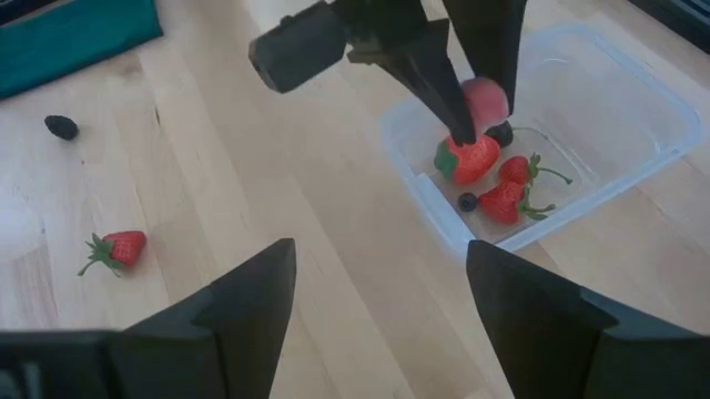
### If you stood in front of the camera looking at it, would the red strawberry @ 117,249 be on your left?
no

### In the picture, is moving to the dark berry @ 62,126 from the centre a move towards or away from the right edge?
away from

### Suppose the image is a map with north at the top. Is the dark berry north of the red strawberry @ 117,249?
yes

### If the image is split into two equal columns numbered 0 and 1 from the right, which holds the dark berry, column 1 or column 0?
column 1

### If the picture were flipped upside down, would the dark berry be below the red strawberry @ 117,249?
yes

